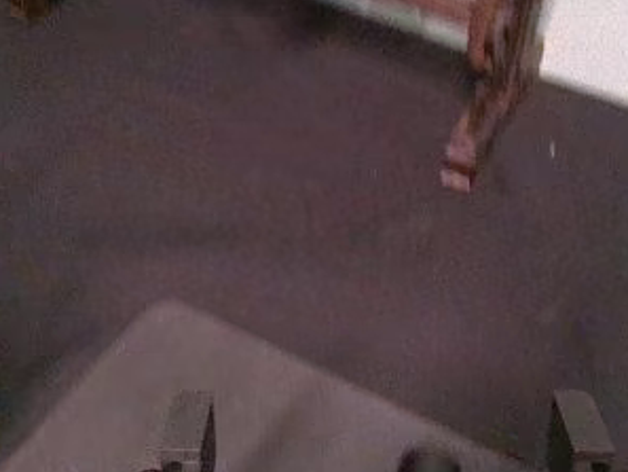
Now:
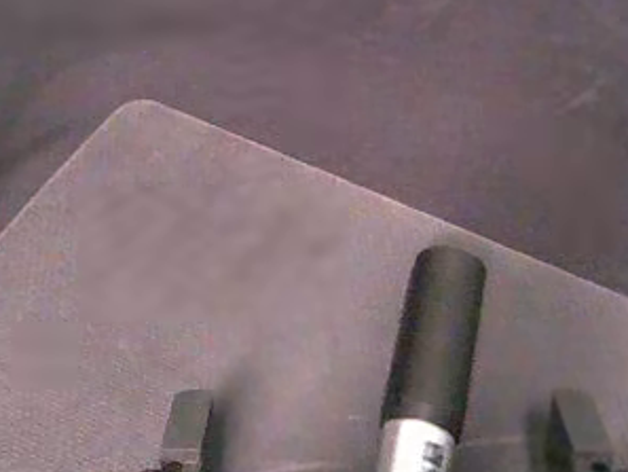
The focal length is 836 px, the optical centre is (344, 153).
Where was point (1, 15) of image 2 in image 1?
[53, 221]
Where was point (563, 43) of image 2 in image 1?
[531, 265]
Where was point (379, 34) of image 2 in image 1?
[375, 252]
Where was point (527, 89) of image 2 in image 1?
[500, 306]
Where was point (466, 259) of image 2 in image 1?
[444, 459]
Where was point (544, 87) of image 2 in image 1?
[514, 305]
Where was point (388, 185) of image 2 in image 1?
[379, 388]
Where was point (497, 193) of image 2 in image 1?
[473, 399]
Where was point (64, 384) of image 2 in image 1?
out of view
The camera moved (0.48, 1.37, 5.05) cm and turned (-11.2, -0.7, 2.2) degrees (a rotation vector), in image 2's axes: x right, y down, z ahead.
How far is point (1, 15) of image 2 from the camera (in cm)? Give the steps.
Same point in image 1: (53, 221)
Lens distortion: small
Without the rotation = (53, 221) rotated by (11.2, 0.7, -2.2) degrees = (64, 68)
Disparity in x = 64 - 1 = 63 px
Pixels from centre = 64 - 344 = -280 px
Depth = (focal length · move right - pixels from centre · move ahead) / disparity = (836 · 0.48 - (-280) · 5.05) / 63 = (401.28 - (-1414)) / 63 = 1815.28 / 63 = 28.8 cm
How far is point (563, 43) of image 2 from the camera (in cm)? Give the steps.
Same point in image 1: (531, 265)
Lens distortion: small
Without the rotation = (531, 265) rotated by (11.2, 0.7, -2.2) degrees = (542, 94)
Disparity in y = 94 - 43 = 51 px
Pixels from centre = 94 - 153 = -59 px
Depth = (focal length · move down - pixels from centre · move ahead) / disparity = (836 · 1.37 - (-59) · 5.05) / 51 = (1145.32 - (-297.95)) / 51 = 1443.27 / 51 = 28.3 cm
